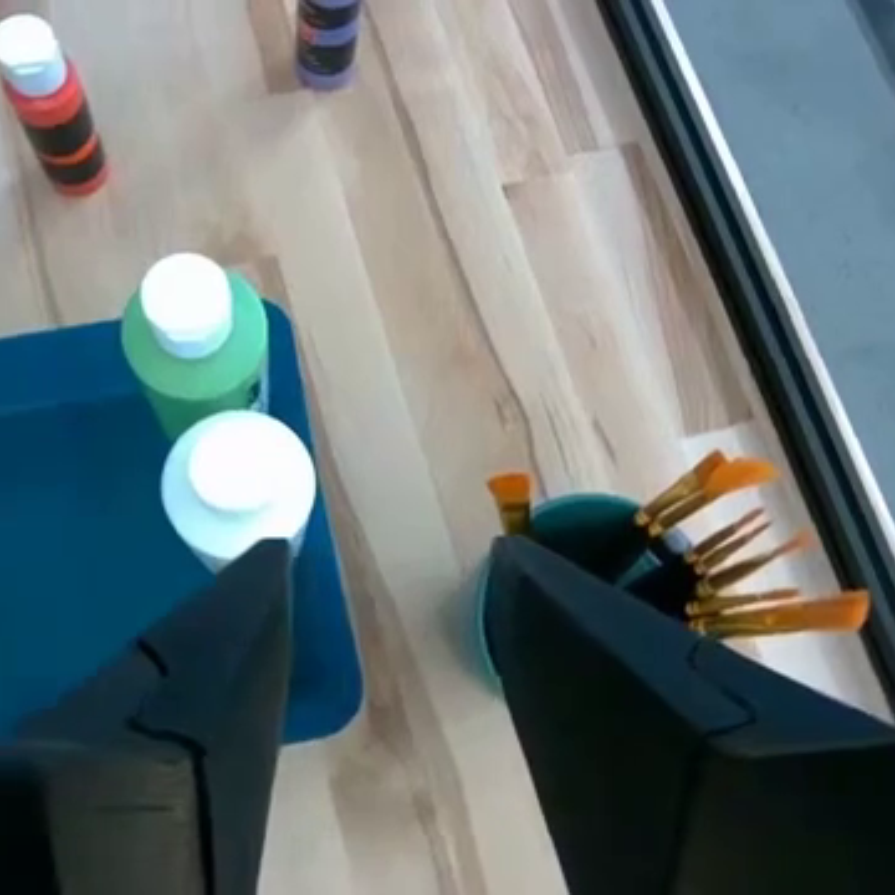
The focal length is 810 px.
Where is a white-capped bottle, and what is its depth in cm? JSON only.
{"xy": [242, 486], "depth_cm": 23.4}
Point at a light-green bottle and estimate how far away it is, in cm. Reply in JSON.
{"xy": [200, 336], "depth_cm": 24.8}
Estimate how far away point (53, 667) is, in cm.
37.4
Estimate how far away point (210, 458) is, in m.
0.24
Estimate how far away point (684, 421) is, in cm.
42.1
